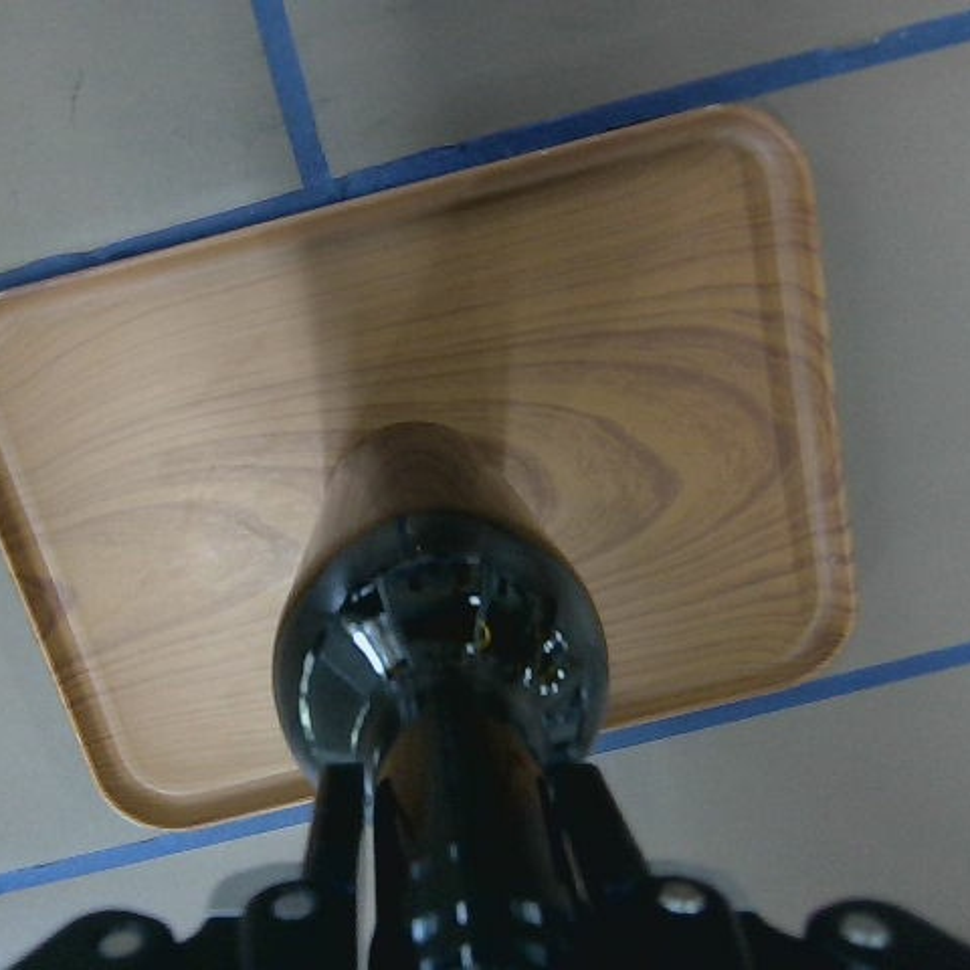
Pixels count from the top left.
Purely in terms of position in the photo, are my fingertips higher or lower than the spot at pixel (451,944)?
The fingertips are higher in the photo.
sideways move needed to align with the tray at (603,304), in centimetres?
Maybe 6.6 centimetres to the right.
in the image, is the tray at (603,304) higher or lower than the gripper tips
The tray at (603,304) is higher in the image.
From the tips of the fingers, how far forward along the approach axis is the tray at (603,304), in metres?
Estimated 0.187 metres.
